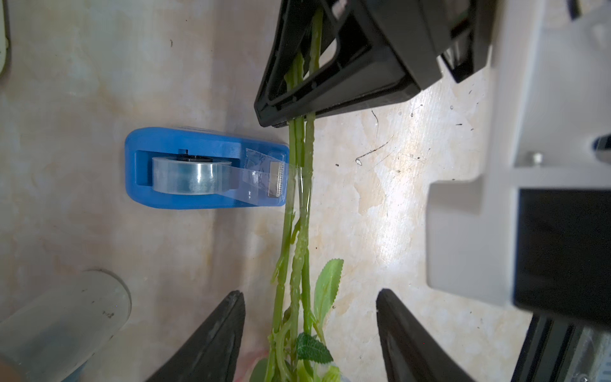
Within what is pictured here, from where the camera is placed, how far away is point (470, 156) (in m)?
0.213

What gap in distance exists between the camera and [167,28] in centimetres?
18.0

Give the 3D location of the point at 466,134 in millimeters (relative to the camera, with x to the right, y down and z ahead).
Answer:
(155, -45, 209)

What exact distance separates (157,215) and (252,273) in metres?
0.104

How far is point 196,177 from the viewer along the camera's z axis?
142 mm

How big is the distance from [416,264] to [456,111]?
14.9 cm

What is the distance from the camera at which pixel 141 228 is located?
0.661ft

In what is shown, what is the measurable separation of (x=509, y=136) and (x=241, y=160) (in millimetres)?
152

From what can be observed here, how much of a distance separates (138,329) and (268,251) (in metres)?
0.152

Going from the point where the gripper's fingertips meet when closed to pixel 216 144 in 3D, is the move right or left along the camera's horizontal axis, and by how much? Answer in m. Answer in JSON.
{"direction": "left", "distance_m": 0.067}

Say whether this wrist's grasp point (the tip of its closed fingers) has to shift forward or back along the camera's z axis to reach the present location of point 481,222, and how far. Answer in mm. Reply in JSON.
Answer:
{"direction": "back", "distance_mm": 41}

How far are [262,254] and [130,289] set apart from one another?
0.132 m

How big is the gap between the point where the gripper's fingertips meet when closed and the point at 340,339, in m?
0.178

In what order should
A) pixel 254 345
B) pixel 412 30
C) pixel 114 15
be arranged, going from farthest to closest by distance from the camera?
1. pixel 254 345
2. pixel 114 15
3. pixel 412 30

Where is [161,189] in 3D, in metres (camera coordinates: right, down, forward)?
(-0.096, 0.004, 0.139)

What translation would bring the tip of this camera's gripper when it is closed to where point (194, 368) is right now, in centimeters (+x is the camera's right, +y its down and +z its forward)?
(-3.3, 0.0, -3.3)

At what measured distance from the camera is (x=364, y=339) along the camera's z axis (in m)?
0.234

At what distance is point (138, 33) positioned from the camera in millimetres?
179

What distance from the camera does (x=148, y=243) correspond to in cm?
20.4

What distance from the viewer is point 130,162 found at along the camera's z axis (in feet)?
0.479

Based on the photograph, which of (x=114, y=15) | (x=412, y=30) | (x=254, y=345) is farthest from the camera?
(x=254, y=345)

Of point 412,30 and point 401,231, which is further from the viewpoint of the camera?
point 401,231

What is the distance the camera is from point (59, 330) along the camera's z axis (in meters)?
0.152

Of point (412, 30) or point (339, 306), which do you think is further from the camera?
point (339, 306)

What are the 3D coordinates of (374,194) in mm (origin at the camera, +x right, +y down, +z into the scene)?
(65, 11, 212)

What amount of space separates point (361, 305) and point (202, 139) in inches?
8.44

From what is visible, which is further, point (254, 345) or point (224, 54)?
point (254, 345)
